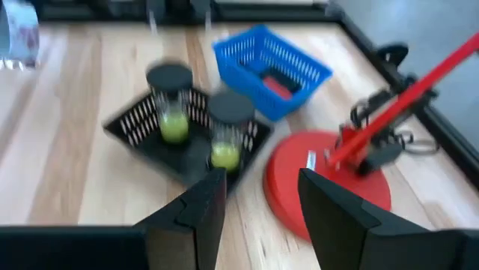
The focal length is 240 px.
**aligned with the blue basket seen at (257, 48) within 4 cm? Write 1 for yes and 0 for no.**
0

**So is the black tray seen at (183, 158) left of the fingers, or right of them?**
left

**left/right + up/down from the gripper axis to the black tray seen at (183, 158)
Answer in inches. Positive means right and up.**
(-3.2, -3.0)

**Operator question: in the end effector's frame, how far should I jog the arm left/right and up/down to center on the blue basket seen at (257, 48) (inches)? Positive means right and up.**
(0.7, 2.0)

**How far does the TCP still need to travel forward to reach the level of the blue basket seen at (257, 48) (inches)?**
14.2

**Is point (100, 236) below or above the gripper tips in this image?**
below

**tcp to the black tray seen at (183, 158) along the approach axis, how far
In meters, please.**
0.177

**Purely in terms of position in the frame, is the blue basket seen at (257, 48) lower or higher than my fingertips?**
higher

